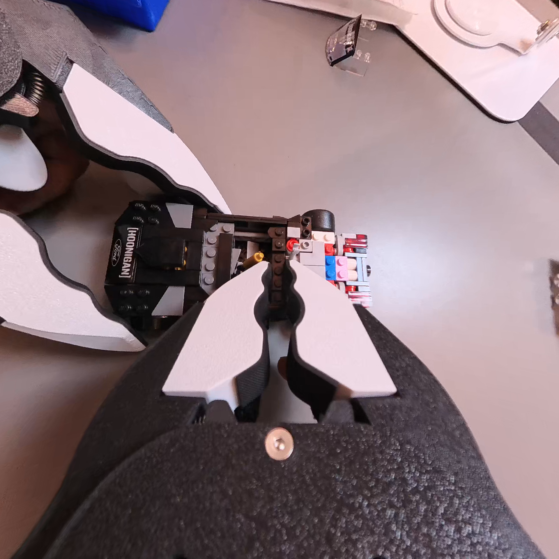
- Which lies at a shorter distance from the camera: the point at column 13, row 36 or the white tray @ column 484, row 60?
(a) the point at column 13, row 36
(b) the white tray @ column 484, row 60
- (a)
- The point at column 492, row 424 and the grey plate @ column 555, row 290: which of them is farther from the lens?
(a) the grey plate @ column 555, row 290
(b) the point at column 492, row 424
- (a)
- What's the camera depth reading for the point at column 230, row 115?
(a) 7.4 in
(b) 4.5 in
- (a)
- I need to know: is the hood @ column 157, row 251 over 8 in from the camera?
(a) No
(b) Yes
- (a)
- depth of the point at column 356, row 111
(a) 8.2 in
(b) 2.7 in
(c) 4.7 in
(d) 1.5 in
- (a)
